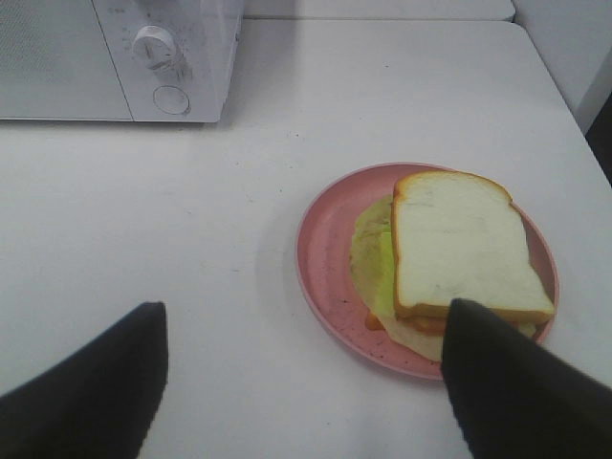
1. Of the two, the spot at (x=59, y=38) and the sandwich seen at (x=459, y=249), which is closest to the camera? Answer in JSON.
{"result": "sandwich seen at (x=459, y=249)"}
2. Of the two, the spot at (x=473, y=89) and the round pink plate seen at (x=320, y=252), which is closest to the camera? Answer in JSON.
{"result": "round pink plate seen at (x=320, y=252)"}
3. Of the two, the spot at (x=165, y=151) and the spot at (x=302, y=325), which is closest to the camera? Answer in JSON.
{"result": "spot at (x=302, y=325)"}
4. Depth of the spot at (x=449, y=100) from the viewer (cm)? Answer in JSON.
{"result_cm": 57.7}
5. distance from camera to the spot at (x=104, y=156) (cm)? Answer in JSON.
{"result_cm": 50.7}
